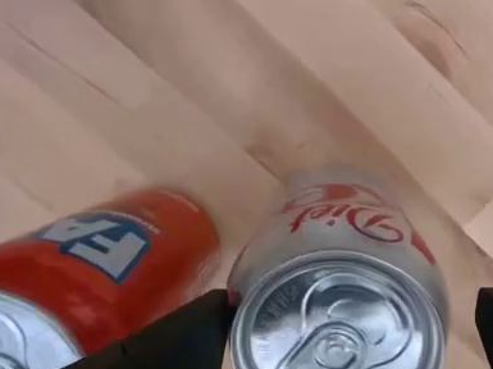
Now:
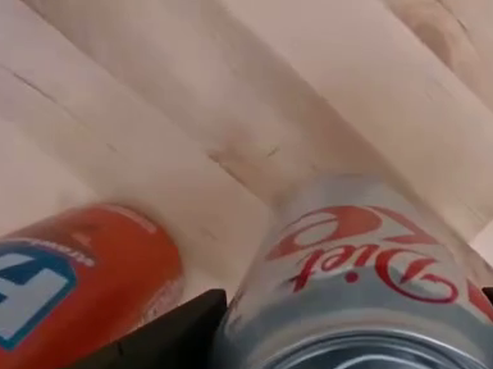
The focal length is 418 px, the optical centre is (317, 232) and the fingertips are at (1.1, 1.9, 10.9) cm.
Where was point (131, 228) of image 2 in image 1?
[180, 207]
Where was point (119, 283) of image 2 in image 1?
[178, 248]
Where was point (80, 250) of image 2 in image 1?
[148, 221]
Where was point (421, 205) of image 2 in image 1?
[423, 194]
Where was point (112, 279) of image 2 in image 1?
[173, 244]
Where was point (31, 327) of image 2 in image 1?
[128, 271]
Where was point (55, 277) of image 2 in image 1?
[137, 239]
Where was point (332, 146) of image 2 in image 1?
[349, 143]
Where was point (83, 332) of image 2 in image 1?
[160, 281]
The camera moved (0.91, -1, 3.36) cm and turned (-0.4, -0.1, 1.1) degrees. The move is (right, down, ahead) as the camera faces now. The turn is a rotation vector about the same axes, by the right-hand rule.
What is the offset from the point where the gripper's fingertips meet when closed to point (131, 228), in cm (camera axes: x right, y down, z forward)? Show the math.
Match in image 1: (180, 207)
Lens distortion: small
Without the rotation = (180, 207) rotated by (0.4, 0.1, -1.1) degrees = (180, 207)
Parallax in x = 180 − 131 = 49 px
Pixels from centre = 180 − 317 = -137 px
Depth = (focal length × move right − pixels from centre × move ahead) ÷ parallax = (418 × 0.91 − (-137) × 3.36) ÷ 49 = (380.38 − (-460.32)) ÷ 49 = 840.7 ÷ 49 = 17.2 cm
Right of the camera = (x − centre x) × depth ÷ focal length = (131 − 317) × 17.2 ÷ 418 = -7.7 cm
Down from the camera = (y − centre y) × depth ÷ focal length = (228 − 232) × 17.2 ÷ 418 = -0.2 cm
Offset = (right, down, depth) − fingertips = (-7.7, -0.2, 17.2) − (1.1, 1.9, 10.9) = (-8.8, -2.1, 6.3) cm
Between the fingers? no
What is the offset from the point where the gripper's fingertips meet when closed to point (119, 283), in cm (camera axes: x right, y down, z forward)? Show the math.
Match in image 1: (178, 248)
Lens distortion: small
Without the rotation = (178, 248) rotated by (0.4, 0.1, -1.1) degrees = (179, 248)
Parallax in x = 179 − 119 = 60 px
Pixels from centre = 179 − 317 = -138 px
Depth = (focal length × move right − pixels from centre × move ahead) ÷ parallax = (418 × 0.91 − (-138) × 3.36) ÷ 60 = (380.38 − (-463.68)) ÷ 60 = 844.06 ÷ 60 = 14.1 cm
Right of the camera = (x − centre x) × depth ÷ focal length = (119 − 317) × 14.1 ÷ 418 = -6.7 cm
Down from the camera = (y − centre y) × depth ÷ focal length = (283 − 232) × 14.1 ÷ 418 = 1.7 cm
Offset = (right, down, depth) − fingertips = (-6.7, 1.7, 14.1) − (1.1, 1.9, 10.9) = (-7.8, -0.2, 3.2) cm
Between the fingers? no
